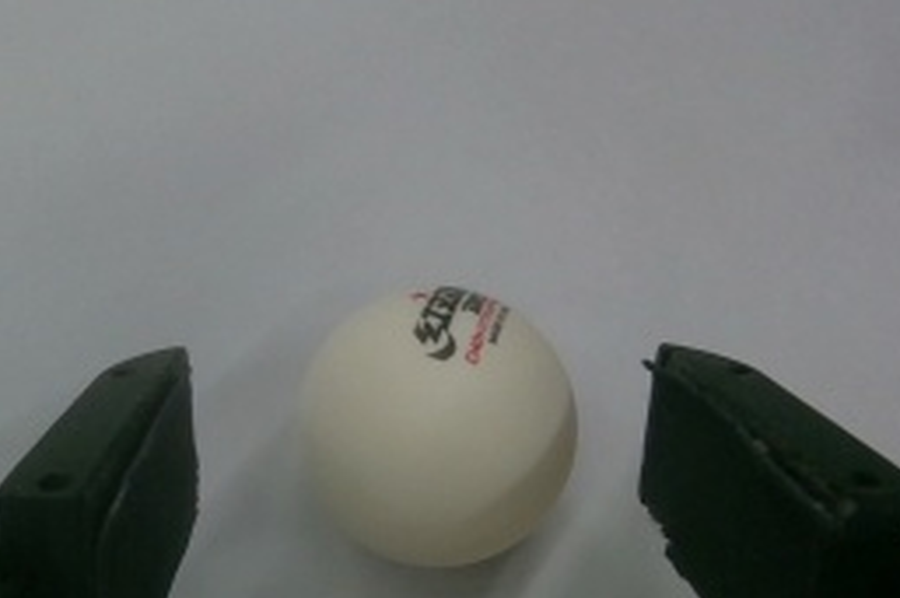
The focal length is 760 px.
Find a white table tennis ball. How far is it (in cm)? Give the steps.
Pixel: (435, 403)
Opposite edges: (306, 454), (573, 401)
Size in the image = √((573 − 306)² + (454 − 401)²) = 272 px
Actual size ≈ 3.6 cm
Distance = focal length × actual size ÷ size in the image = 760 × 3.6 ÷ 272 = 10.1 cm
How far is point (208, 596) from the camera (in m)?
0.11
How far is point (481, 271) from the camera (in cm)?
15.1
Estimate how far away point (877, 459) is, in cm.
6.9
